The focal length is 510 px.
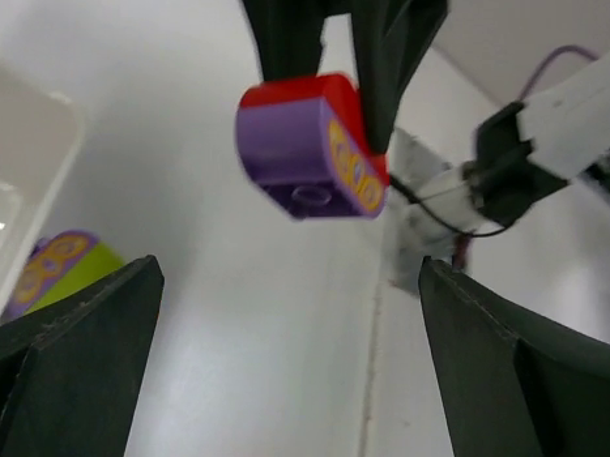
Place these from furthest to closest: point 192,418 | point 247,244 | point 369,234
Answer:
point 369,234
point 247,244
point 192,418

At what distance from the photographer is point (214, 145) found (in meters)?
0.426

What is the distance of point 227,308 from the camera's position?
381 mm

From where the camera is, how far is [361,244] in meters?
0.496

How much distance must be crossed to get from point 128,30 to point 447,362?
0.390 meters

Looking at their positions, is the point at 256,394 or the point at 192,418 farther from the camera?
the point at 256,394

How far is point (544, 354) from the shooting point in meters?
0.077

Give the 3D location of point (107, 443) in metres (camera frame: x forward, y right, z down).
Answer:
(0.114, -0.043, 0.047)

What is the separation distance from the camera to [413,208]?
0.534 metres

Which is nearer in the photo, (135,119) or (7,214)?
(7,214)

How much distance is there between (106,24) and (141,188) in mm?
143

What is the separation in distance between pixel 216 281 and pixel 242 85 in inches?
7.60

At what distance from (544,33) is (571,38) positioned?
38 millimetres

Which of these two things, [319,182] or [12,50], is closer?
[319,182]

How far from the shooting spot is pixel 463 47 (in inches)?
28.26

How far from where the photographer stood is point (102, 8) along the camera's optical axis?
1.322 feet

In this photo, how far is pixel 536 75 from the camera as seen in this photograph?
0.711 metres

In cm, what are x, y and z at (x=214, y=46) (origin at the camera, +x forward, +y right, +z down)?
(46.5, -8.3, -16.8)

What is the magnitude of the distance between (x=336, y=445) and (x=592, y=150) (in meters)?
0.307

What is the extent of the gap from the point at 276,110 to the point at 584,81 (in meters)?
0.330

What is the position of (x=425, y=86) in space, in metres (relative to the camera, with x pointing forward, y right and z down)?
(0.670, 0.160, -0.189)

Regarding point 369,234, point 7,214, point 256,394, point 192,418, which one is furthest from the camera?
point 369,234

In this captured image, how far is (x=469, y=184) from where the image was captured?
48.1cm
